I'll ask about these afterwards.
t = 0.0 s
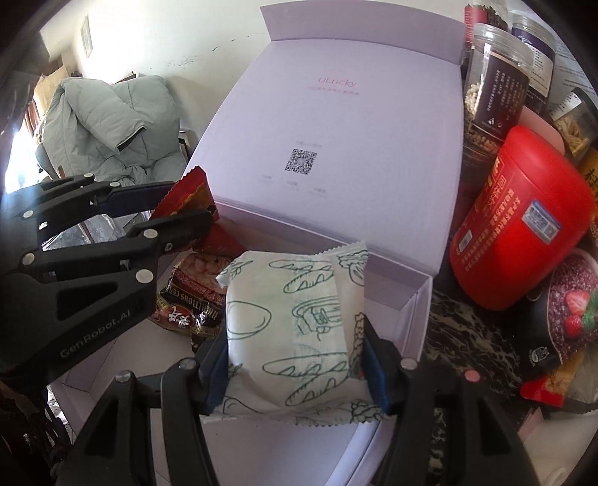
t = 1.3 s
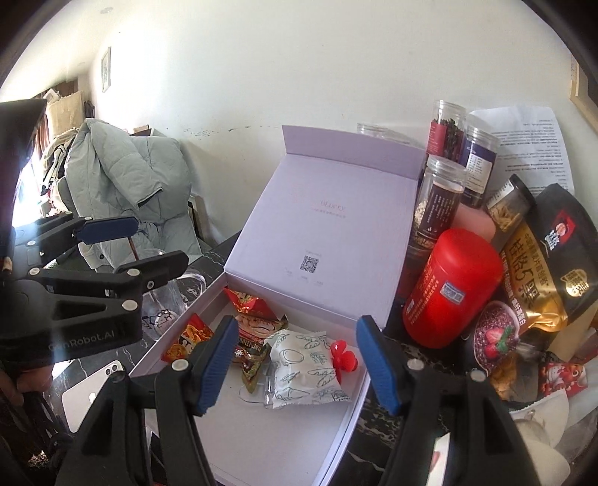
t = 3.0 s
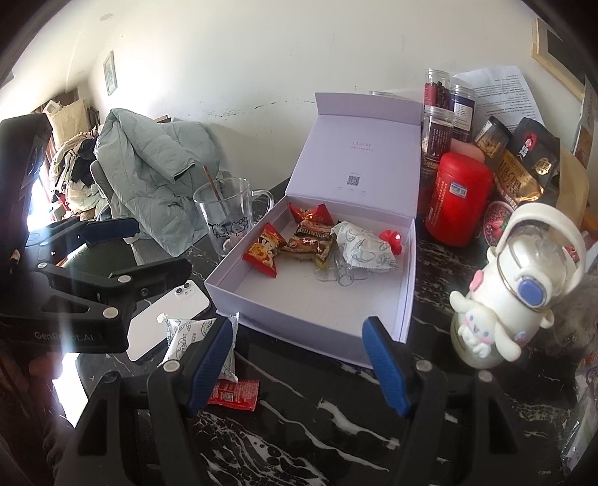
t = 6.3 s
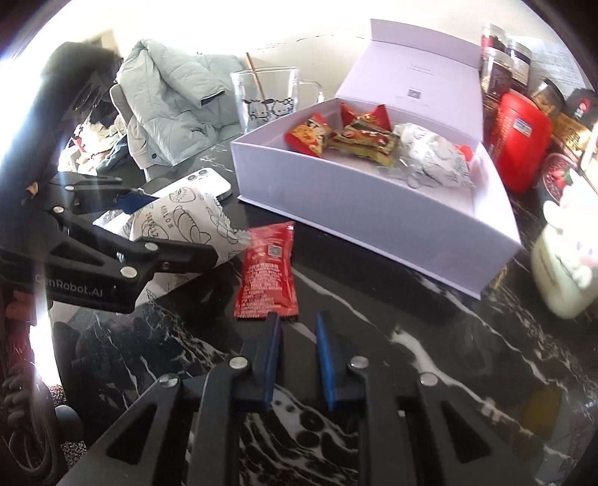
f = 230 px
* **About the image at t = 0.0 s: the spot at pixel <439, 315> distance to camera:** 17 cm.
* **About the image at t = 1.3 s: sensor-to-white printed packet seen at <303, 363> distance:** 21 cm.
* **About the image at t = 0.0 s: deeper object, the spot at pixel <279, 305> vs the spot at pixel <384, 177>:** The spot at pixel <384, 177>.
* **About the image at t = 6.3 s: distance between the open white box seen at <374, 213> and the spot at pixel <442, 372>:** 11 cm.
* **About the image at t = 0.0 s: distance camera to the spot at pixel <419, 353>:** 10 cm.
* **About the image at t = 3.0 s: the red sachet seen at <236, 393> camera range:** 20 cm.
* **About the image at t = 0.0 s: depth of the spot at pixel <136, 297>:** 6 cm.
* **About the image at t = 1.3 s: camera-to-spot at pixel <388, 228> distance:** 28 cm.
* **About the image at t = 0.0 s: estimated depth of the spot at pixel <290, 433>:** 12 cm.
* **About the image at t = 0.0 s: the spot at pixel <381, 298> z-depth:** 17 cm.
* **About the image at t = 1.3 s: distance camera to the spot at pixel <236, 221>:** 79 cm.
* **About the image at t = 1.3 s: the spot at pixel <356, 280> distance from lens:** 27 cm.
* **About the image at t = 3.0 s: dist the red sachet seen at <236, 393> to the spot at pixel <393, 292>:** 23 cm.
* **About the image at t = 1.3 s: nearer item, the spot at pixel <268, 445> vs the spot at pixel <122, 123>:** The spot at pixel <268, 445>.
